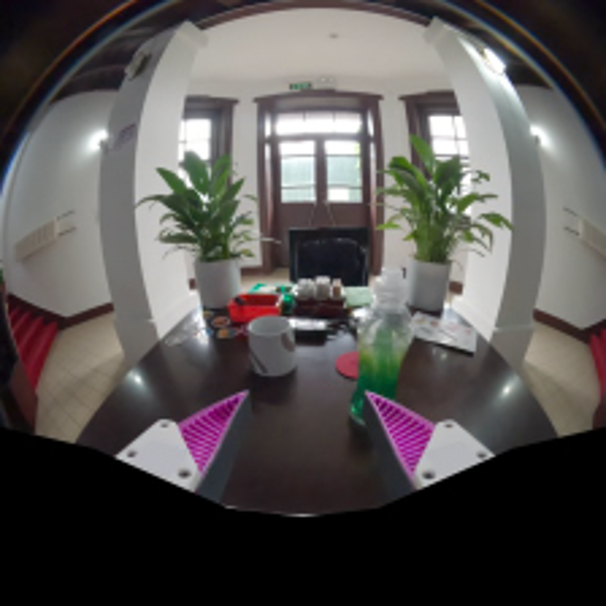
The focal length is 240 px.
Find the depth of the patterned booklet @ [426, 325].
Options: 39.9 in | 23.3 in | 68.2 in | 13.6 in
23.3 in
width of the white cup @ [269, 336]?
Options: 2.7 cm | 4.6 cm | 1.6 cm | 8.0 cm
8.0 cm
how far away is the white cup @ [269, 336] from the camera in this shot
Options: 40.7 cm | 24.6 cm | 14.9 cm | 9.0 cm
40.7 cm
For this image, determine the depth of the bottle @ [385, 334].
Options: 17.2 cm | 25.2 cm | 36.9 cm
25.2 cm
